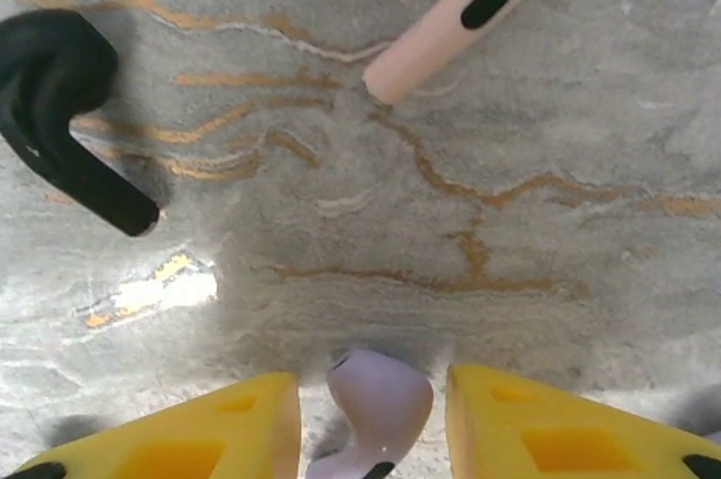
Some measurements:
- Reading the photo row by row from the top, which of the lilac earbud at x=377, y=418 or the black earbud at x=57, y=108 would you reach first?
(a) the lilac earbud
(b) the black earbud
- b
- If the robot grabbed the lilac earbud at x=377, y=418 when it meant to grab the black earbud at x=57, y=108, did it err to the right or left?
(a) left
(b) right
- b
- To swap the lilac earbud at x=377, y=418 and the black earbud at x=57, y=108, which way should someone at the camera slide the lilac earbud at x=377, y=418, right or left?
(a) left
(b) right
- a
